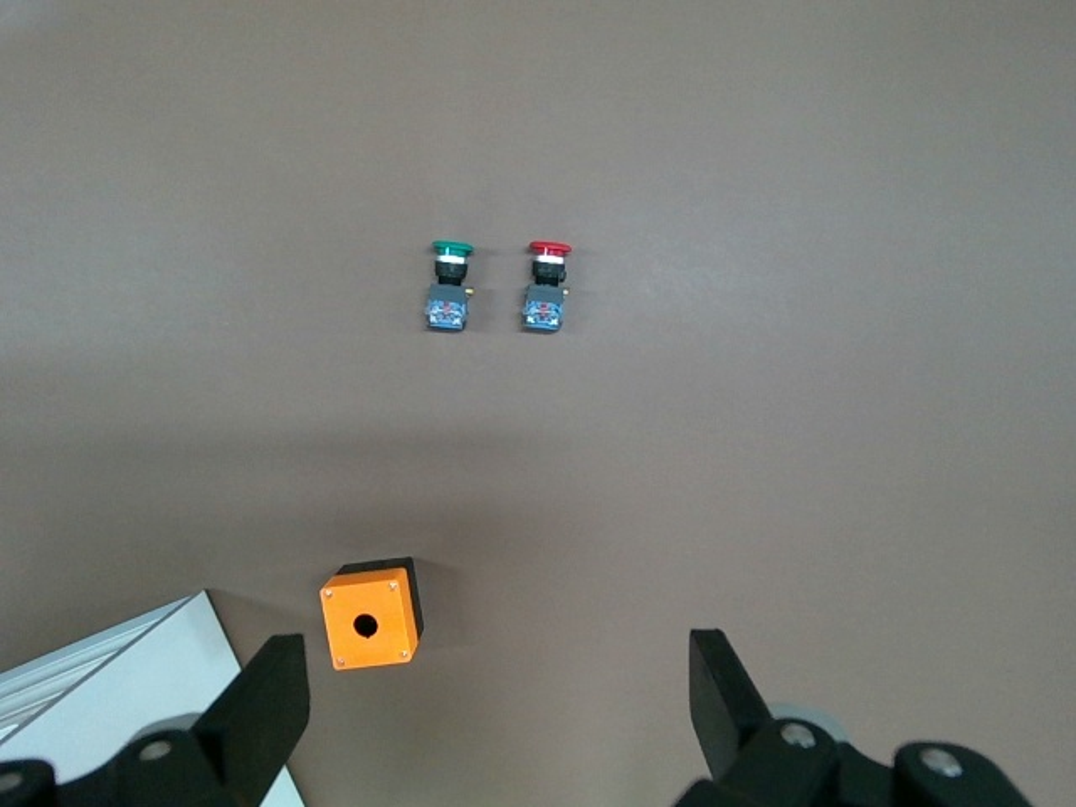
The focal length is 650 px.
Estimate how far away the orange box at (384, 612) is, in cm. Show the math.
True span ≈ 8.4 cm
Edge pixels: (325, 620), (418, 608)
Span in the image = √((418 − 325)² + (620 − 608)²) = 94 px
Distance from the camera = focal length × true span / span in the image = 650 × 8.4 / 94 = 58.1 cm
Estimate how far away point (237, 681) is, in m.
0.124
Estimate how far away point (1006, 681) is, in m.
0.645
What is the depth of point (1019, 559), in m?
0.631
